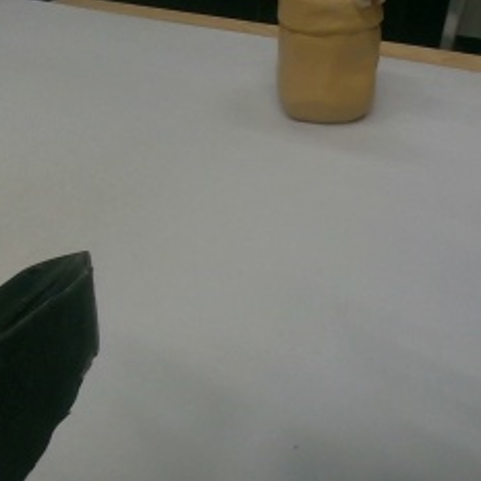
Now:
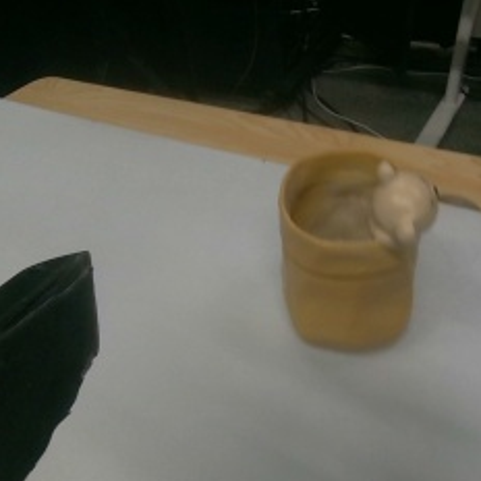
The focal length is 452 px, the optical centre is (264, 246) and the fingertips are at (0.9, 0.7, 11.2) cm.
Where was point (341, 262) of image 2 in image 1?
[322, 18]
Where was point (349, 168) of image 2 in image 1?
out of view
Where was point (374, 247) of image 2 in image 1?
[347, 3]
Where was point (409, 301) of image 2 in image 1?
[373, 84]
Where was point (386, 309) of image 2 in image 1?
[356, 76]
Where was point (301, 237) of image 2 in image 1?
out of view
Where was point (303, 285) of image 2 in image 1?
[293, 51]
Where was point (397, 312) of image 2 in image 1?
[364, 80]
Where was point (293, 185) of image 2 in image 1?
out of view
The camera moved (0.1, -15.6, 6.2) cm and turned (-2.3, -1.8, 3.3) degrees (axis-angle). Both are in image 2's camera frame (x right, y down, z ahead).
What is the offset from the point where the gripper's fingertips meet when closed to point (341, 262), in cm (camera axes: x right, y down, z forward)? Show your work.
In image 1: (322, 18)
Lens distortion: small
With the camera's turn undone = (322, 18) rotated by (2.3, 1.8, -3.3) degrees = (324, -10)
Shift in y = -10 - 262 = -272 px
Pixels from centre = -10 - 246 = -256 px
Depth = (focal length * move down - pixels from centre * move ahead) / shift = (452 * (-15.6) - (-256) * 6.2) / (-272) = (-7051.2 - (-1587.2)) / (-272) = -5464 / (-272) = 20.1 cm
Right of the camera = (x - centre x) * depth / focal length = (341 - 264) * 20.1 / 452 = 3.4 cm
Down from the camera = (y - centre y) * depth / focal length = (262 - 246) * 20.1 / 452 = 0.7 cm
Offset = (right, down, depth) - fingertips = (3.4, 0.7, 20.1) - (0.9, 0.7, 11.2) = (2.5, 0.0, 8.9) cm
Between the fingers? no
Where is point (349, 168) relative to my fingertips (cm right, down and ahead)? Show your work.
In image 1: out of view, so can't triangulate
Depth by eye ≈ 24.9 cm
Right of the camera = (x - centre x) * depth / focal length = (349 - 264) * 24.9 / 452 = 4.7 cm
Down from the camera = (y - centre y) * depth / focal length = (168 - 246) * 24.9 / 452 = -4.3 cm
Offset = (right, down, depth) - fingertips = (4.7, -4.3, 24.9) - (0.9, 0.7, 11.2) = (3.8, -5.0, 13.7) cm
Between the fingers? no
